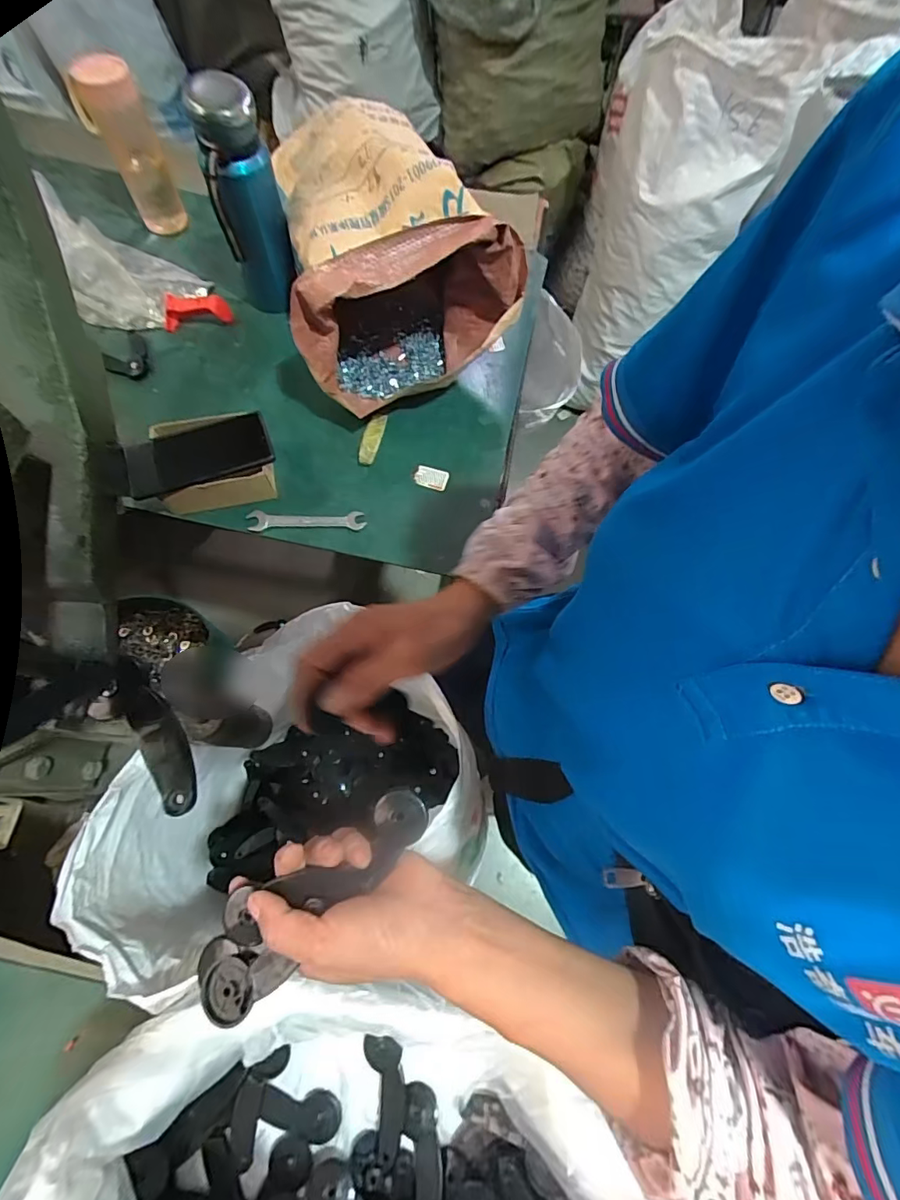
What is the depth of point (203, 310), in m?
0.628
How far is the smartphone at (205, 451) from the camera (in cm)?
53.4
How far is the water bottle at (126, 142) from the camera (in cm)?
60.4
